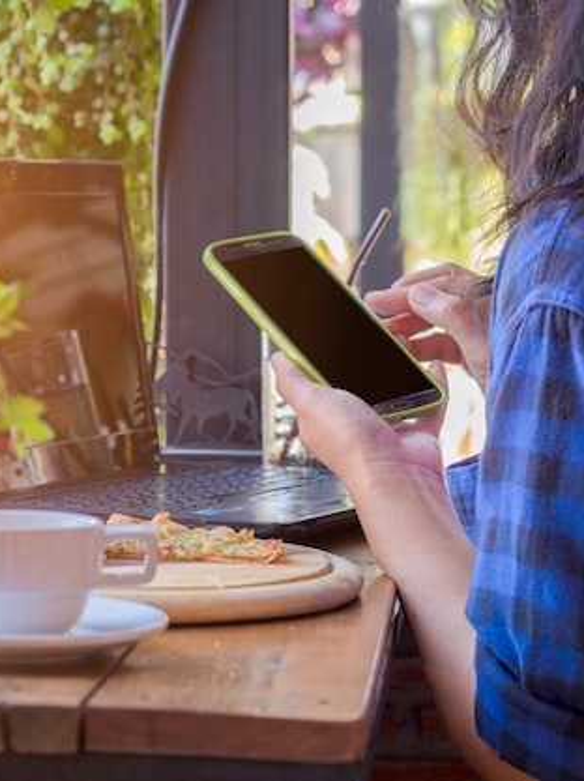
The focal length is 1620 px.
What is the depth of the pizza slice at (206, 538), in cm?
125.9
